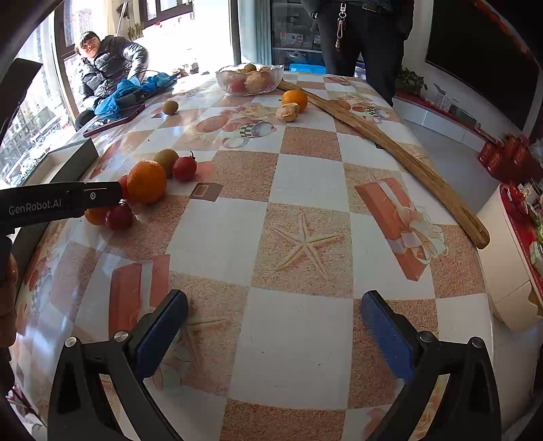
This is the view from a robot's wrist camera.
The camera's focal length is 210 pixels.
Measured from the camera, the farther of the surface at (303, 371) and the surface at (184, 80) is the surface at (184, 80).
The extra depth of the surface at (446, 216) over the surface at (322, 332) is 4 centimetres.
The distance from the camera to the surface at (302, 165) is 18 centimetres.
